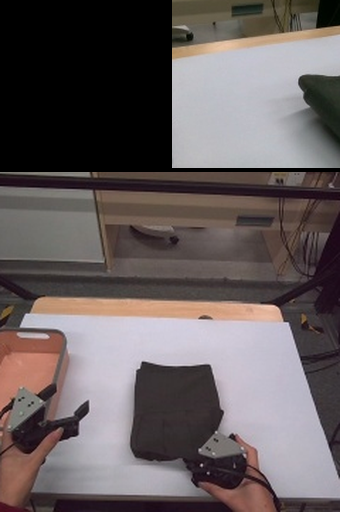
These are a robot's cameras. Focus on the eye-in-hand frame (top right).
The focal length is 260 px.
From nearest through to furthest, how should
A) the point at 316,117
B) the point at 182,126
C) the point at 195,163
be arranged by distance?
the point at 195,163, the point at 182,126, the point at 316,117

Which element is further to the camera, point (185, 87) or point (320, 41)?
point (320, 41)

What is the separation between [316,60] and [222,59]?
0.163 meters

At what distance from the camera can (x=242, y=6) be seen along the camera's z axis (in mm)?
1587

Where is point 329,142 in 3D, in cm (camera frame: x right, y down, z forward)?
(7.9, 6.3, 27.5)

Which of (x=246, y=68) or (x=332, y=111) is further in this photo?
(x=246, y=68)

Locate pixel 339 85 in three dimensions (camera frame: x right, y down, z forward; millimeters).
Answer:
(94, 2, 296)

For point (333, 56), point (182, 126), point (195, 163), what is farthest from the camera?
point (333, 56)

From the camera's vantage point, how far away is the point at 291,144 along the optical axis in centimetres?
26.9

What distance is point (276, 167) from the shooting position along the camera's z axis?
241 mm

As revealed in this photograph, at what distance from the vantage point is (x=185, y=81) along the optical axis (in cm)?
37.1

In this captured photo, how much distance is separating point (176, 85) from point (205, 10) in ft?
3.989

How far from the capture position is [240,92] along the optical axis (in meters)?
0.354

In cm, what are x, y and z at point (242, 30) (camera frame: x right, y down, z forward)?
(-11.7, -46.9, 232.7)

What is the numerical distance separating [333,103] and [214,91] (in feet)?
0.529

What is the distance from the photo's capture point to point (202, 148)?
25.7cm

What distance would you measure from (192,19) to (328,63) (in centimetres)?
118.4

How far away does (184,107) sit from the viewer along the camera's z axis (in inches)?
12.43

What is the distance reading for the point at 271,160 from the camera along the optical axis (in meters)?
0.249

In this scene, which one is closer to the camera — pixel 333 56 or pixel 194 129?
pixel 194 129

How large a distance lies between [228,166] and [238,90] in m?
0.138

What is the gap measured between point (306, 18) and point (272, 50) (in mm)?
2011

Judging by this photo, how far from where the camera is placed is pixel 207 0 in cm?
147.1
